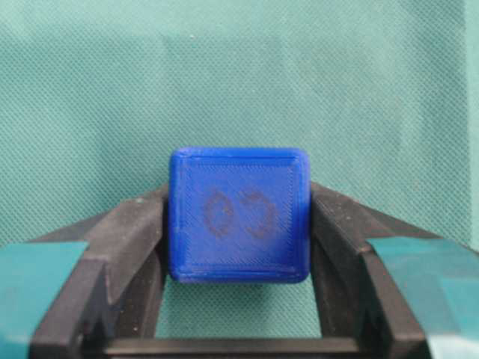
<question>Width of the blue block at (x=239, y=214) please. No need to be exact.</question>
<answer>~4 cm.</answer>
